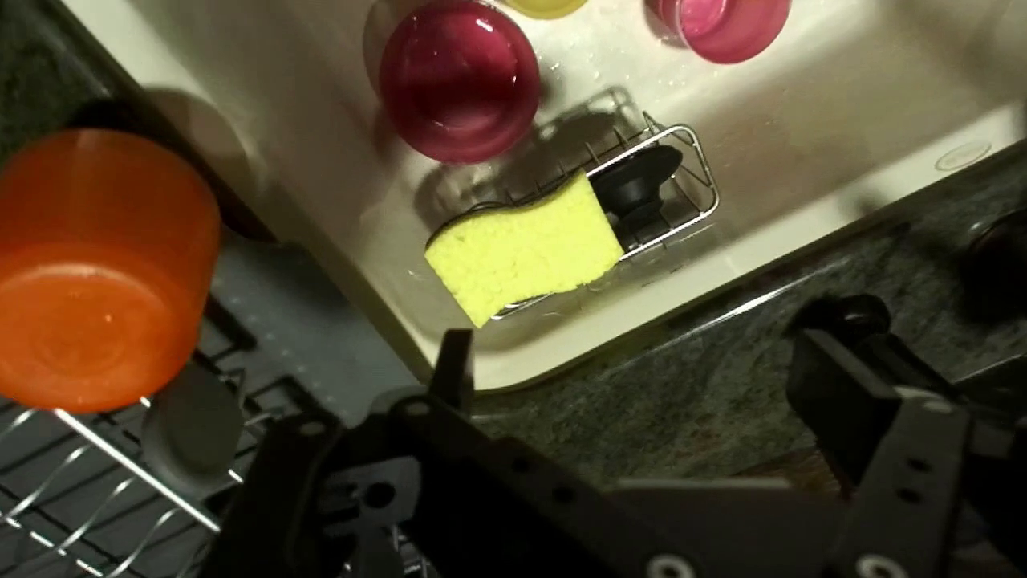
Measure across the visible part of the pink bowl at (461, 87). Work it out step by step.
Actual size ≈ 12.4 cm
Edges: (379, 81), (539, 81)
Apparent size = 539 − 379 = 160 px
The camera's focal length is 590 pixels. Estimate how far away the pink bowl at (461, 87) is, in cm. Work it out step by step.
Distance from the camera = focal length × actual size ÷ apparent size = 590 × 12.4 ÷ 160 = 45.7 cm
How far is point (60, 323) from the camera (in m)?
0.169
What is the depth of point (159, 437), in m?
0.213
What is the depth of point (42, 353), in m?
0.171
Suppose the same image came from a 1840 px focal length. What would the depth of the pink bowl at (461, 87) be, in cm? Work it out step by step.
Distance from the camera = focal length × actual size ÷ apparent size = 1840 × 12.4 ÷ 160 = 142.6 cm
